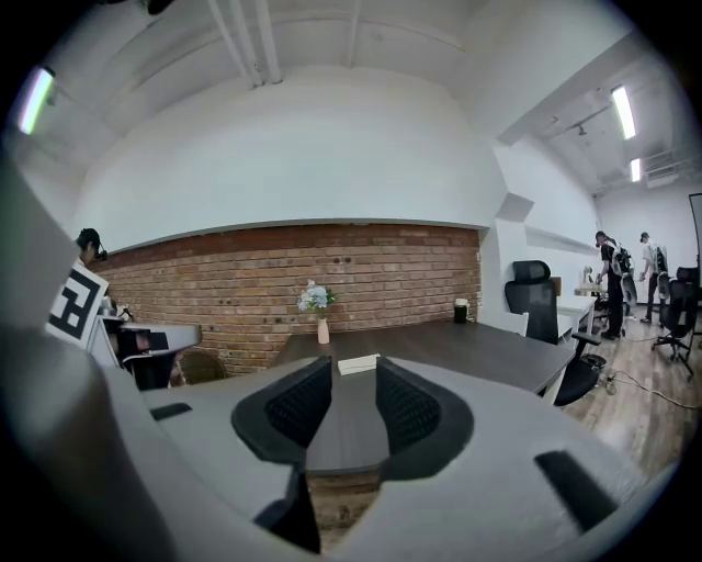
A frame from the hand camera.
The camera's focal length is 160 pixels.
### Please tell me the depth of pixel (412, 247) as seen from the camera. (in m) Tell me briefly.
The range from the camera to pixel (412, 247) is 1.070 m.

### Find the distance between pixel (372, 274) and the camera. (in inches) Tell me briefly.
Pixel (372, 274) lies at roughly 40.8 in from the camera.

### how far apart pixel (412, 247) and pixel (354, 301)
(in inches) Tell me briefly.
The estimated distance from pixel (354, 301) to pixel (412, 247) is 20.8 in.

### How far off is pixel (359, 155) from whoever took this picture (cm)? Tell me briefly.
Seen from the camera, pixel (359, 155) lies at a depth of 89.7 cm.

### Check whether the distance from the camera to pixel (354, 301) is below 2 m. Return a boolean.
True

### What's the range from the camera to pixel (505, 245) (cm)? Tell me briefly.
The depth of pixel (505, 245) is 95.6 cm.

